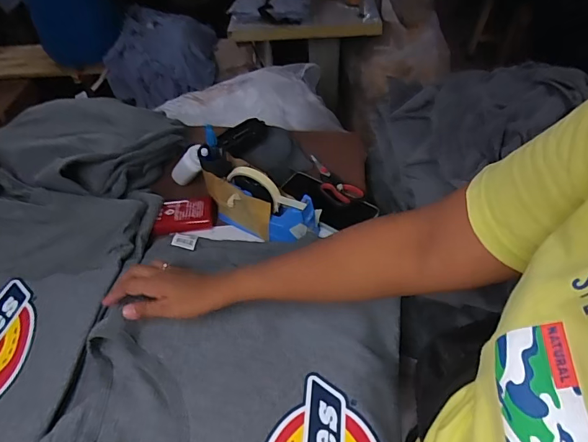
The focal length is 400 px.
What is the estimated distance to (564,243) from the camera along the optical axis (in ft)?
0.75

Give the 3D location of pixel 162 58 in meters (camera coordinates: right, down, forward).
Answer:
(-0.584, -0.724, 1.776)

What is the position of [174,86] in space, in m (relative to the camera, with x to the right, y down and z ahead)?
(-0.537, -0.604, 1.796)

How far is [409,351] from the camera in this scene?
0.66 metres

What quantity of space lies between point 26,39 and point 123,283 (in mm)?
2373

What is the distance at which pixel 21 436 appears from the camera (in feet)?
1.33

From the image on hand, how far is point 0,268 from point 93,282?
156 millimetres

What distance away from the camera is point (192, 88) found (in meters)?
1.79

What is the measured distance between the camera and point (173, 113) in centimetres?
92.3

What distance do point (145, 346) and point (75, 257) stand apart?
0.21m

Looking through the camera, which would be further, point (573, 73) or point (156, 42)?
point (156, 42)

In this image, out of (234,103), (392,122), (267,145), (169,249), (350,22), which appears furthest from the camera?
(350,22)

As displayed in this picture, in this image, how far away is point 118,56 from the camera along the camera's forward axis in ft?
5.69

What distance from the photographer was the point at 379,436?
416 millimetres

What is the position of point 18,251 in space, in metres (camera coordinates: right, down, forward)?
(-0.407, 0.045, 0.591)

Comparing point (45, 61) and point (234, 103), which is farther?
point (45, 61)

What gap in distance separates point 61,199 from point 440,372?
587 millimetres

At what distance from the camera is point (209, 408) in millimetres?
431

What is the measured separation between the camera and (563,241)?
0.23 m

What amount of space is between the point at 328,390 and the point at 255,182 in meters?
0.29

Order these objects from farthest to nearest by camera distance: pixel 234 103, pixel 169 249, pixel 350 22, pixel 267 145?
pixel 350 22, pixel 234 103, pixel 267 145, pixel 169 249

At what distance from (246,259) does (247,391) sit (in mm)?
188
